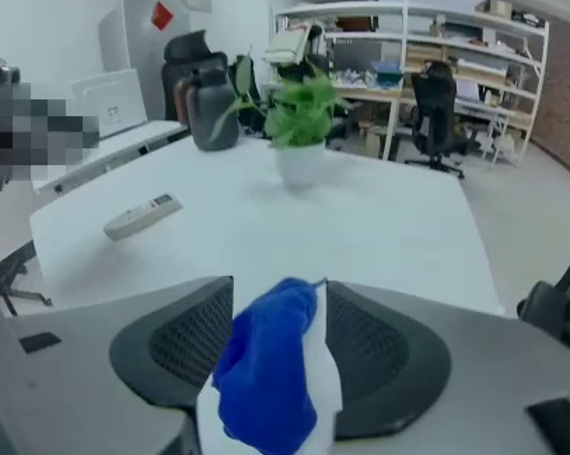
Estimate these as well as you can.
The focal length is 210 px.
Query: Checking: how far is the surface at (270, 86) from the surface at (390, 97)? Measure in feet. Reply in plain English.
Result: About 5.4 ft, straight-line.
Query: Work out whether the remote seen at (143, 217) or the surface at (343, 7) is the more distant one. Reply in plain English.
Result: Looks like the surface at (343, 7).
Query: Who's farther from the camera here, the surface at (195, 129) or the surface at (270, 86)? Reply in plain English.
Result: the surface at (270, 86)
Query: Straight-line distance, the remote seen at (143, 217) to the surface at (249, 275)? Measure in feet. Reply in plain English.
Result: About 0.7 ft, straight-line.
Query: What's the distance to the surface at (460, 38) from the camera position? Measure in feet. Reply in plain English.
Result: Roughly 4.8 ft from the viewpoint.
